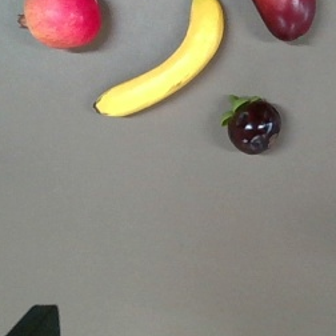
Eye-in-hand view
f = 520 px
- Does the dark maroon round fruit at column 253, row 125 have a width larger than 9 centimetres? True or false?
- False
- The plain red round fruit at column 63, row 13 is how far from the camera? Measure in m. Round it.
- 0.54 metres
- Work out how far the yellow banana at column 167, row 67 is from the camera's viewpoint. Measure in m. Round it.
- 0.57 metres
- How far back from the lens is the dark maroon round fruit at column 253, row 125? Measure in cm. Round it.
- 56 centimetres
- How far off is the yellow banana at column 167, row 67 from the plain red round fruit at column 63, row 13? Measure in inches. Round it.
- 5 inches
